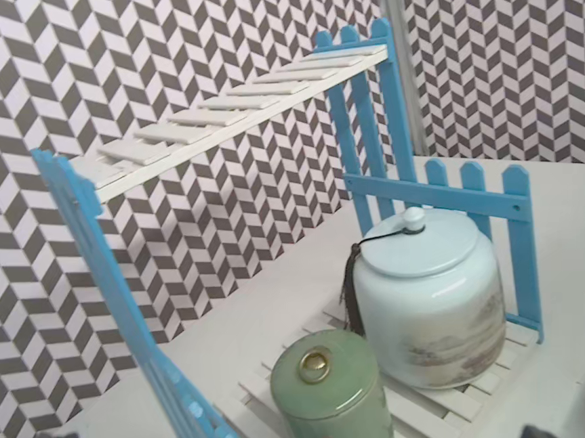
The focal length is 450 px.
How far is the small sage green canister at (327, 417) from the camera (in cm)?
31.8
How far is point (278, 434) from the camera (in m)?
0.407
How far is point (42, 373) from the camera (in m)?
0.509
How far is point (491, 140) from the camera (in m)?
0.846
